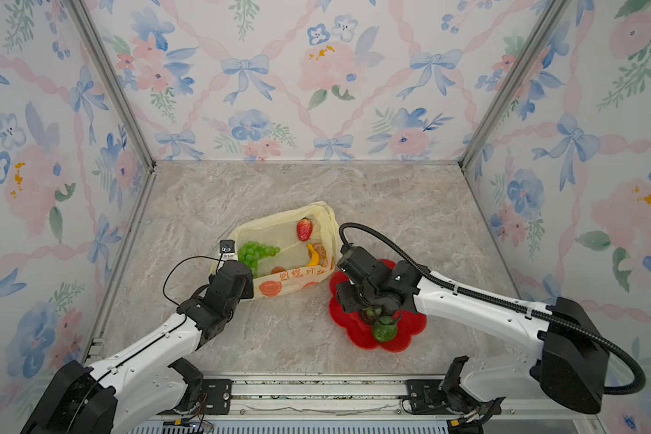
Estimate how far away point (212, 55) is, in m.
0.95
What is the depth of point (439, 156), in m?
1.26
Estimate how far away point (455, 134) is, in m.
1.18
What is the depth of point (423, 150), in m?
1.23
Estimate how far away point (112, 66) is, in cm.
96.2
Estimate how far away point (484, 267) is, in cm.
96.1
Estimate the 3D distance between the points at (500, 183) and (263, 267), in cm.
80.8
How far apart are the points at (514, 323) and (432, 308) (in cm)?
11.6
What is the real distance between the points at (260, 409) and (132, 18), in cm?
101.7
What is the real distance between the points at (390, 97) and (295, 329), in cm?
76.1
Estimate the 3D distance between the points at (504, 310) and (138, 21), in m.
1.02
